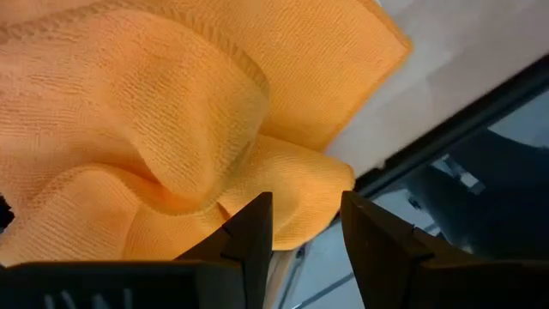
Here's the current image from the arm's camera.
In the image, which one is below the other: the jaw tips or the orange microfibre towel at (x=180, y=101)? the jaw tips
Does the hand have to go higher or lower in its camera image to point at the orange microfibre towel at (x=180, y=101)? up
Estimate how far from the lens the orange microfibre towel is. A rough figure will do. 111 millimeters
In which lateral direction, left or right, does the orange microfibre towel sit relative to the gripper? left
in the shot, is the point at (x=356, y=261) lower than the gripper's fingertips yes
